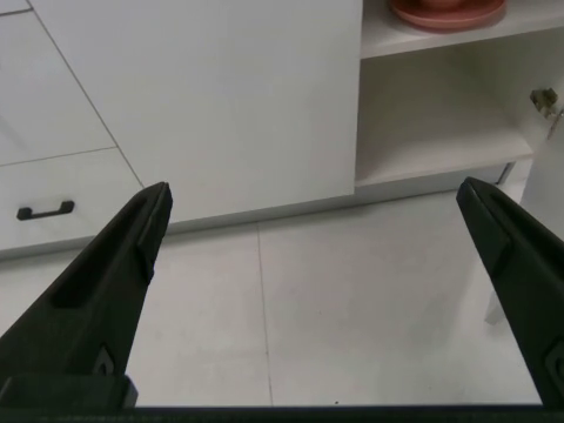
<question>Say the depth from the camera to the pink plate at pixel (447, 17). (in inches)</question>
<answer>Somewhere near 22.4 inches.</answer>
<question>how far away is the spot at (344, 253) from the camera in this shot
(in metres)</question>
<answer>Maybe 0.830 metres.</answer>
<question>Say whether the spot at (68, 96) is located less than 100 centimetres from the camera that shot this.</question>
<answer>Yes.</answer>
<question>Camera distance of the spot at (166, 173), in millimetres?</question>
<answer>Roughly 678 millimetres.</answer>
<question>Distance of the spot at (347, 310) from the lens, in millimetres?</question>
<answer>It's roughly 749 millimetres from the lens.</answer>
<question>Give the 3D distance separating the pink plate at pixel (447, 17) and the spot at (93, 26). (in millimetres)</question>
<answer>Approximately 487 millimetres.</answer>
